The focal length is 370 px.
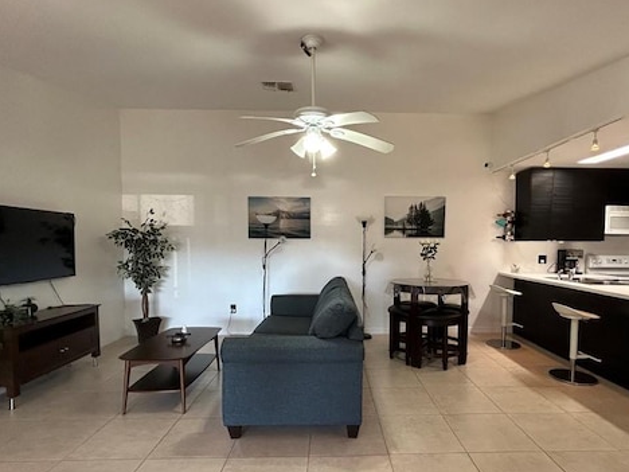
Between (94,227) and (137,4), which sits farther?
(94,227)

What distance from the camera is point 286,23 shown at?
2.94m

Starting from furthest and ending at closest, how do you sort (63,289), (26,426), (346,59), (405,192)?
(405,192) > (63,289) > (346,59) > (26,426)

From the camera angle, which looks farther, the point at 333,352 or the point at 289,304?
the point at 289,304

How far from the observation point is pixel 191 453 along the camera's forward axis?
241cm

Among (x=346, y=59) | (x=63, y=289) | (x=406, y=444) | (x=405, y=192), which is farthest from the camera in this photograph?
(x=405, y=192)

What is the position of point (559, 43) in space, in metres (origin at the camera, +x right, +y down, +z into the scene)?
(1.97, -1.53, 2.95)

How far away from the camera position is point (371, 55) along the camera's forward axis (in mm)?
3404

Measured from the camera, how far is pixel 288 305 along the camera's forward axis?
465cm

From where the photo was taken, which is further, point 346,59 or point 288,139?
point 288,139

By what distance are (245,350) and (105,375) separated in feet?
7.56

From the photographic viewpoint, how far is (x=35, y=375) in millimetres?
3320

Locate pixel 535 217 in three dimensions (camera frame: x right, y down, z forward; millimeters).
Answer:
(3032, -246, 4878)

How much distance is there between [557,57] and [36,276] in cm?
521

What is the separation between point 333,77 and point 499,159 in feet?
8.51

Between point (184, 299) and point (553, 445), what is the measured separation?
469 centimetres

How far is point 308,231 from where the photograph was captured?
211 inches

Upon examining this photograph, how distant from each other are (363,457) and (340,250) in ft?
10.8

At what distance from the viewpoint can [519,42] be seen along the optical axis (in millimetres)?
2985

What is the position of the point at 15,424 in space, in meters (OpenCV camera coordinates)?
(-2.25, 1.44, 2.89)

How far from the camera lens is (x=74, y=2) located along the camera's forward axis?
2.79 metres

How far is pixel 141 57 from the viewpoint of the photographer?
366cm

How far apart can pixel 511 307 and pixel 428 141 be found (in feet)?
8.81
